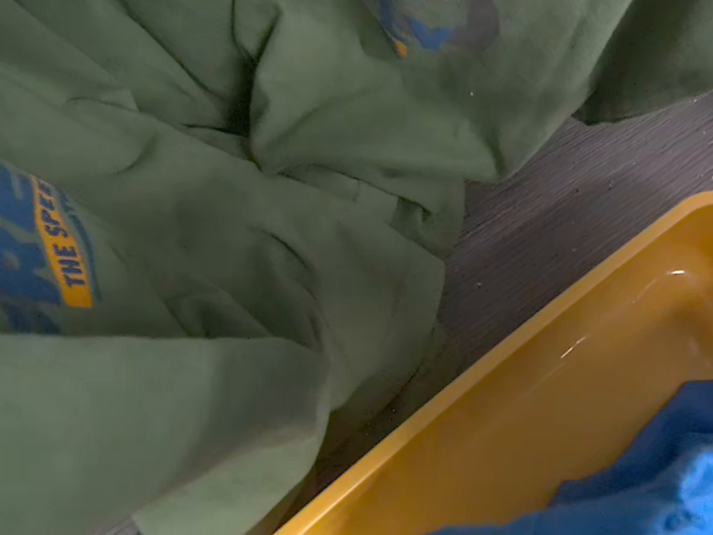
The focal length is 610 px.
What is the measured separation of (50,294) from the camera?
20.5 centimetres

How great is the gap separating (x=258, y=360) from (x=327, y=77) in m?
0.149

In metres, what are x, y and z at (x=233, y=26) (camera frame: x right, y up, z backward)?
(-0.051, 0.103, -0.311)

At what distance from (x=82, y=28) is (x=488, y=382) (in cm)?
23.1

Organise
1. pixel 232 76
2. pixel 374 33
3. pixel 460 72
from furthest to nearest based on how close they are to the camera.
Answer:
pixel 232 76 → pixel 374 33 → pixel 460 72

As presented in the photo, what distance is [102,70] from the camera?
0.312 metres

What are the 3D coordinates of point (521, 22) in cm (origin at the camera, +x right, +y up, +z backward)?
(5.7, 8.0, -20.8)

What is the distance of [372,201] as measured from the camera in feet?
1.036

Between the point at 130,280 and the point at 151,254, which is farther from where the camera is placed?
the point at 151,254

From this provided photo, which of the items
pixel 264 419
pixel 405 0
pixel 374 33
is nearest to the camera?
pixel 264 419

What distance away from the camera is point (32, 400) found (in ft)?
0.371

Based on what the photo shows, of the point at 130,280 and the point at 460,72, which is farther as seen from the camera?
the point at 460,72

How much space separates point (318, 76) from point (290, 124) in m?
0.024

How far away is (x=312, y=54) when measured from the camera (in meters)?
0.302

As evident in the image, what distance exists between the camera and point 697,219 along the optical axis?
322mm

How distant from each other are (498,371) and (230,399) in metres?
0.162

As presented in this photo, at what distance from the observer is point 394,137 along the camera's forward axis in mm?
308

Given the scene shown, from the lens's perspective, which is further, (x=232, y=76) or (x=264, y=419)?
(x=232, y=76)

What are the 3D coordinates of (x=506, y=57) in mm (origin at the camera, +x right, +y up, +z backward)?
(58, 76, -231)

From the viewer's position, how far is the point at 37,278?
0.204 m

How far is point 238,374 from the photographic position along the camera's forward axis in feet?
0.622

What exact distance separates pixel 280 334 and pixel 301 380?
0.171ft
